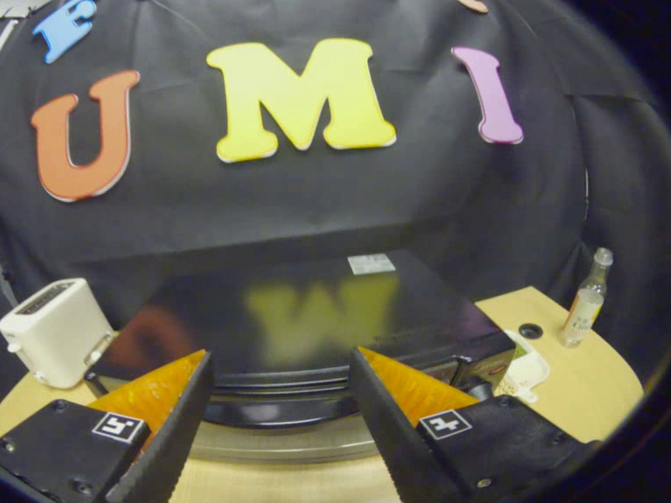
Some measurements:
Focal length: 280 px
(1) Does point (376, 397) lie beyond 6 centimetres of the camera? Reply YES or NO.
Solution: YES
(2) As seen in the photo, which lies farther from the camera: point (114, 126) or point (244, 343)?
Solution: point (114, 126)
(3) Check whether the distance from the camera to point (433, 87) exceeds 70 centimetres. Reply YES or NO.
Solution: NO
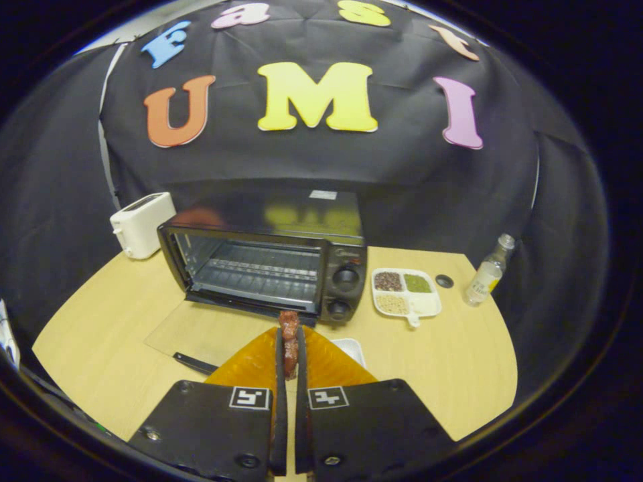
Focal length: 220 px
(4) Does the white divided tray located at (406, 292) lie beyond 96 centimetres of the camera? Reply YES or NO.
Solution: NO
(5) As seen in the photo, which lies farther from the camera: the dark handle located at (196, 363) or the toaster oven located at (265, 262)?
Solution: the toaster oven
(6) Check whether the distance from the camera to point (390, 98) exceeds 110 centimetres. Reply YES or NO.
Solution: NO
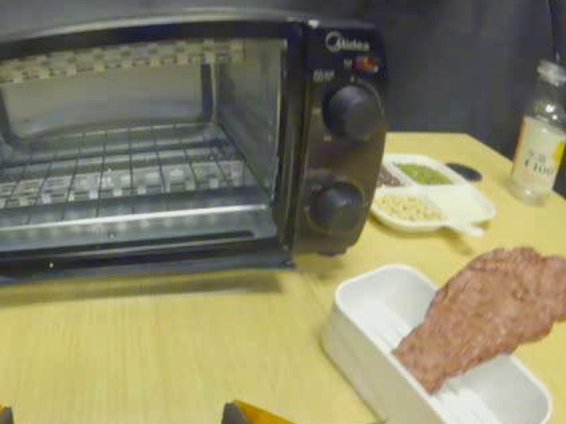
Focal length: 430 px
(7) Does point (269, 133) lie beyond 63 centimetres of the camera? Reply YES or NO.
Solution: NO
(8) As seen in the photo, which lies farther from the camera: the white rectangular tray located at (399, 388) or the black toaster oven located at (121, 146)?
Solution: the black toaster oven
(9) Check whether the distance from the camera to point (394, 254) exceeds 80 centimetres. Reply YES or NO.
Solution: NO
